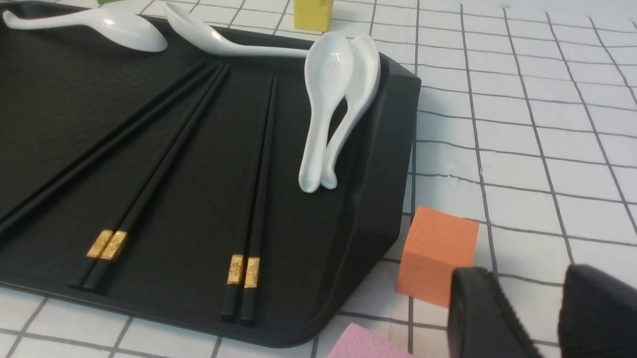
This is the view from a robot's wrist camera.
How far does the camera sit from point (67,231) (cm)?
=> In this image, the depth of point (67,231) is roughly 31.9 cm.
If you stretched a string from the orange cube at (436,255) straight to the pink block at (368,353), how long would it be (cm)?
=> Between the orange cube at (436,255) and the pink block at (368,353), the distance is 6.6 cm.
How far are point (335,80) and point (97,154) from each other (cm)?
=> The real-world distance between point (335,80) and point (97,154) is approximately 18.9 cm.
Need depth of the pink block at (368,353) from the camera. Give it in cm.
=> The range from the camera to the pink block at (368,353) is 22.1 cm.
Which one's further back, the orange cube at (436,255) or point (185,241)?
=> Comparing how far the orange cube at (436,255) and point (185,241) are from the camera, the farther is point (185,241).
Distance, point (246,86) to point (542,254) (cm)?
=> The direct distance between point (246,86) and point (542,254) works out to 28.1 cm.
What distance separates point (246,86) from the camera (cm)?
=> The scene depth at point (246,86) is 44.9 cm.
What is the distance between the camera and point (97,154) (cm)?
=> The range from the camera to point (97,154) is 37.5 cm.
